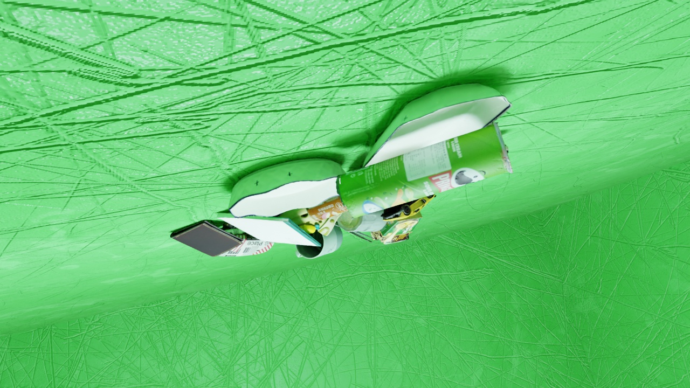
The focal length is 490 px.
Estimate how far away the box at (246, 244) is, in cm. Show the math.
Opposite edges: (226, 231), (273, 244)
Real span across the line of sight ≈ 11.7 cm
Apparent span = √((273 − 226)² + (244 − 231)²) = 49 px
Distance from the camera = focal length × real span / apparent span = 490 × 11.7 / 49 = 117.0 cm
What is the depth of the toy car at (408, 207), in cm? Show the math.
Opposite edges: (382, 213), (435, 196)
Real span across the line of sight ≈ 12.4 cm
Apparent span = √((435 − 382)² + (213 − 196)²) = 56 px
Distance from the camera = focal length × real span / apparent span = 490 × 12.4 / 56 = 108.5 cm
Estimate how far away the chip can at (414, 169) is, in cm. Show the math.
Opposite edges: (341, 201), (505, 146)
Real span across the line of sight ≈ 24.3 cm
Apparent span = √((505 − 341)² + (201 − 146)²) = 173 px
Distance from the camera = focal length × real span / apparent span = 490 × 24.3 / 173 = 68.8 cm
